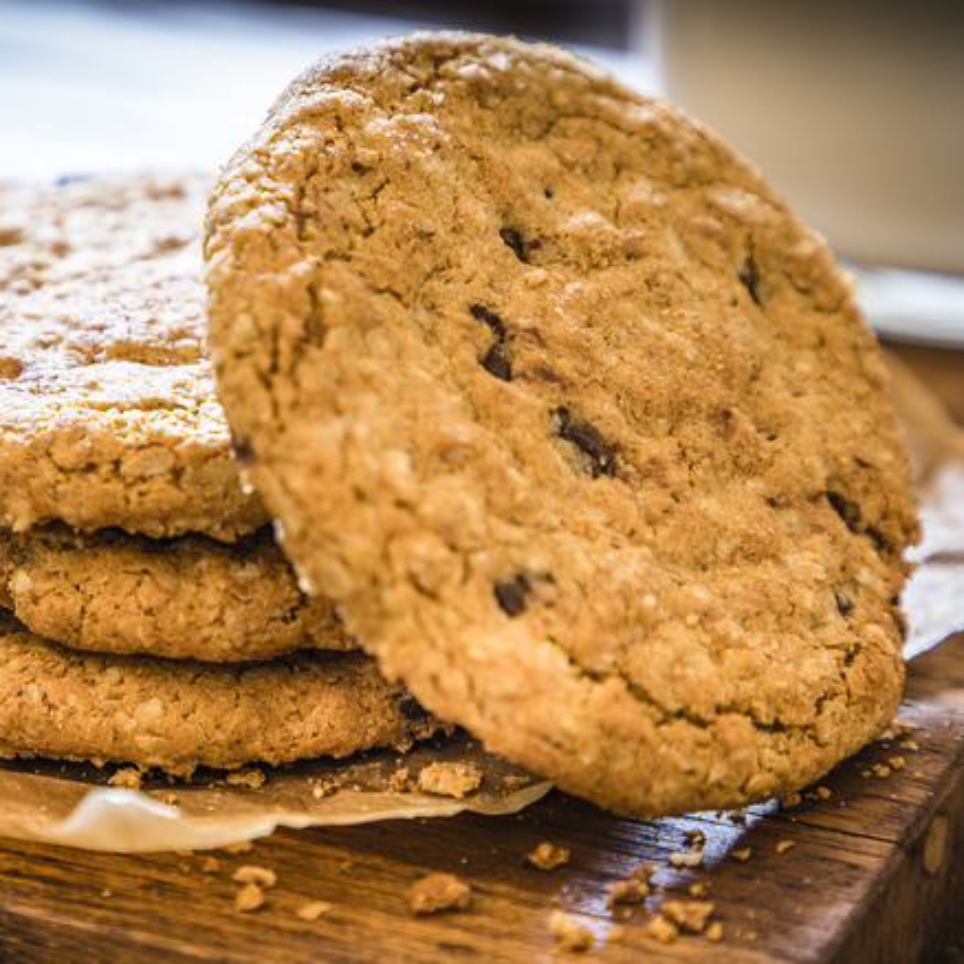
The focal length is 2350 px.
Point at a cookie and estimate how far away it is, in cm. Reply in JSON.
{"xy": [562, 417], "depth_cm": 21.9}
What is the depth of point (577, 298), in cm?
22.7
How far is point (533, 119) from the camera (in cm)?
23.8
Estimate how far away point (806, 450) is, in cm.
23.7
